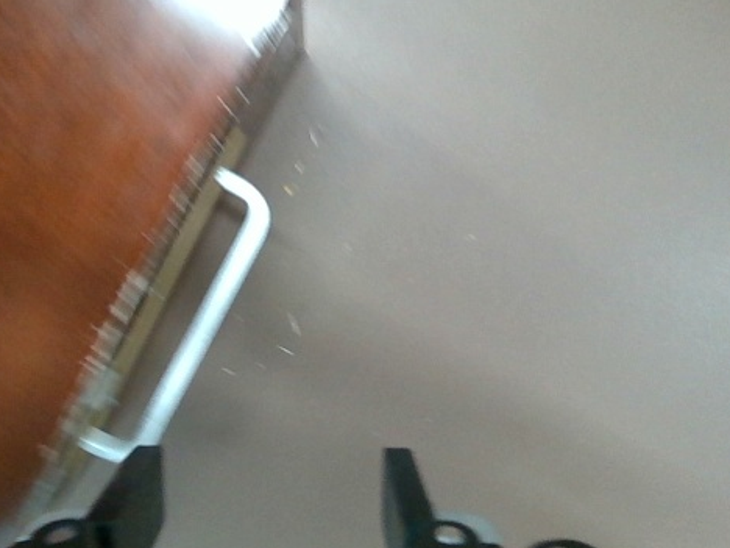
Distance between end-effector fingertips and the handle, in inches? Round it.
7 inches

